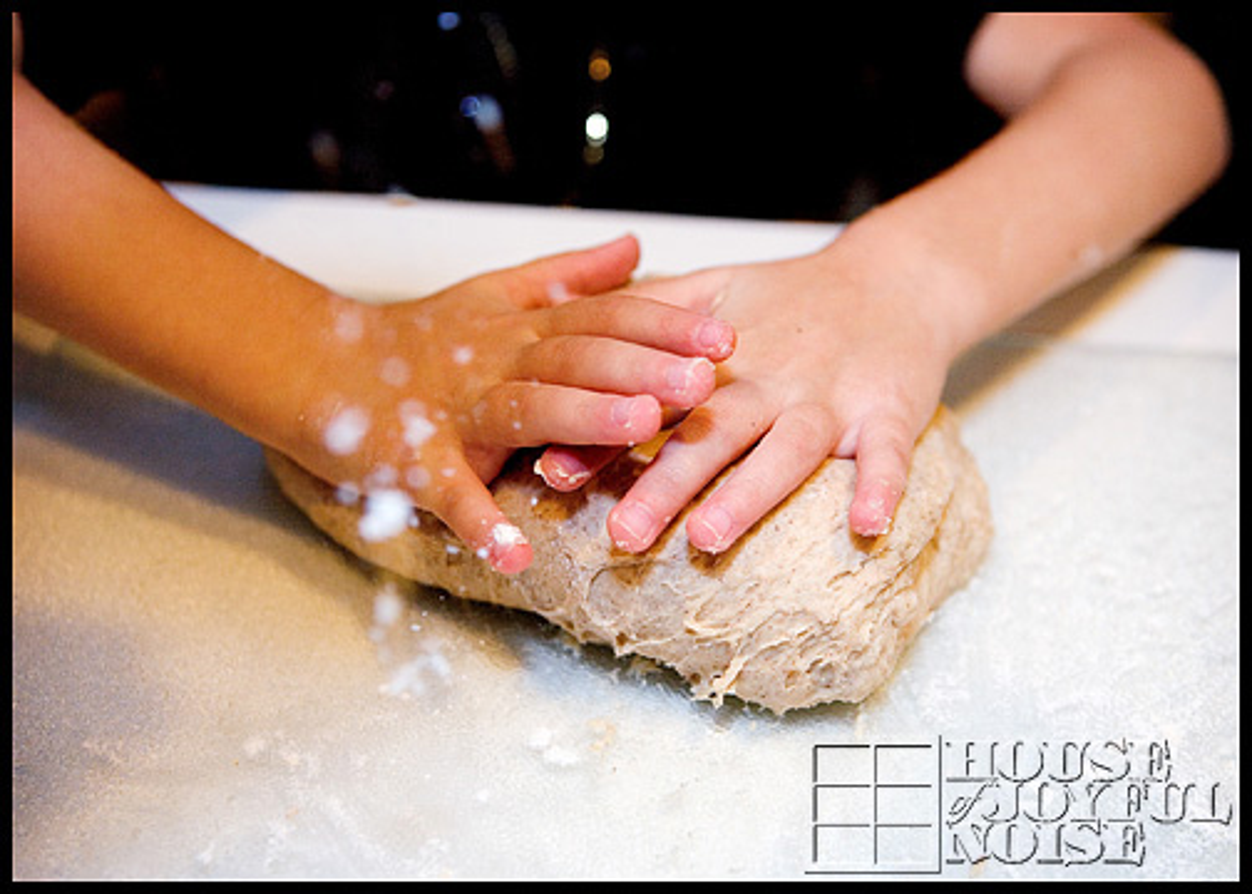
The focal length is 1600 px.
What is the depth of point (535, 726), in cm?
49.8
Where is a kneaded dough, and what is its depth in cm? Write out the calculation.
Location: (721, 602)
Edge pixels: (289, 497), (965, 582)
Size in pixels = √((965 - 289)² + (582 - 497)²) = 681 px
Actual size ≈ 21.0 cm
Distance = focal length · actual size / size in pixels = 1600 · 21.0 / 681 = 49.3 cm
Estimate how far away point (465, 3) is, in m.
0.70
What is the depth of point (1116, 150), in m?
0.63
